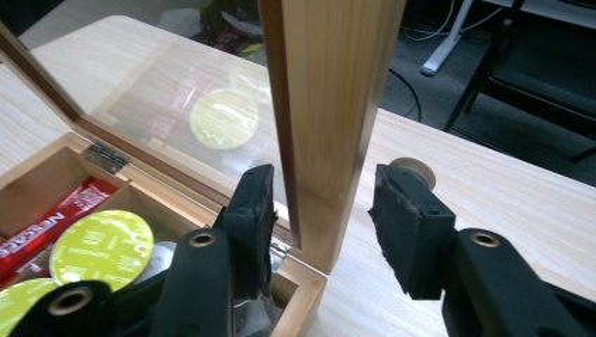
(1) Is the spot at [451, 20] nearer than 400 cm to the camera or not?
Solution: Yes.
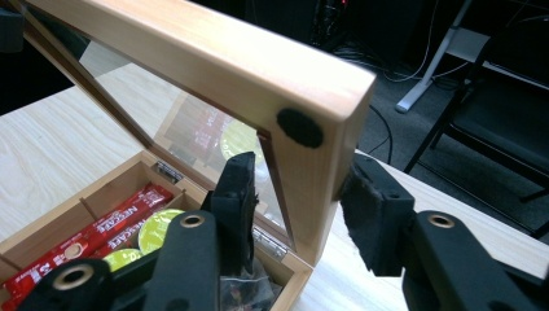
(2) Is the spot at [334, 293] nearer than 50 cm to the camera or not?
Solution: Yes.
